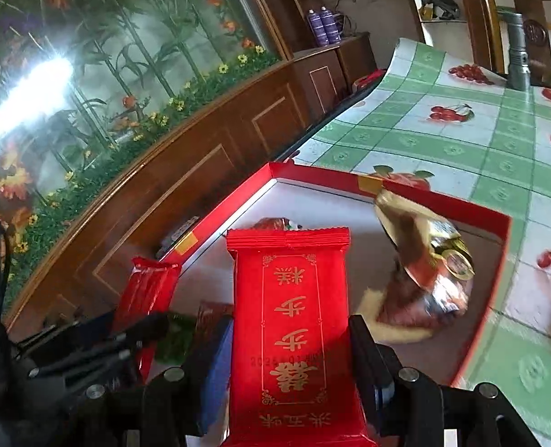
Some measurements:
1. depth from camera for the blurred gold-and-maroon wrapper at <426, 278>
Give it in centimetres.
12.8cm
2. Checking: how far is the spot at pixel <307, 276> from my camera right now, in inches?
4.6in
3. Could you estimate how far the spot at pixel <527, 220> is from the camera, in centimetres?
16.2cm
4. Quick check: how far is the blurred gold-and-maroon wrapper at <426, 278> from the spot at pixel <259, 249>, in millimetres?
87mm
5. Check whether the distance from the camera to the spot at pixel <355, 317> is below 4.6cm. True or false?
false
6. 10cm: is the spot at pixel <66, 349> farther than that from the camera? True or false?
true
